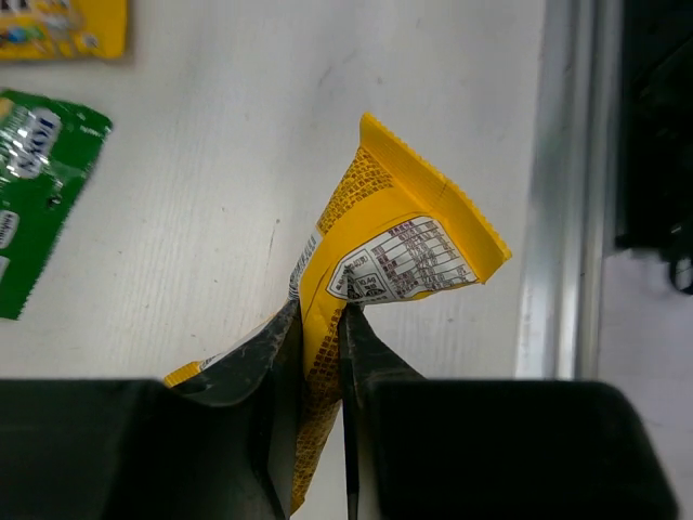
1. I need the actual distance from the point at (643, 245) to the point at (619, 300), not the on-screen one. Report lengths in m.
0.039 metres.
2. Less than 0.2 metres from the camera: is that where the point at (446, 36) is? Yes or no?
No.
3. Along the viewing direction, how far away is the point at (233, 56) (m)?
0.283 metres.
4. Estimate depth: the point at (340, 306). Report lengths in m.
0.118 metres.
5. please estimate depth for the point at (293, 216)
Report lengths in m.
0.265 metres.
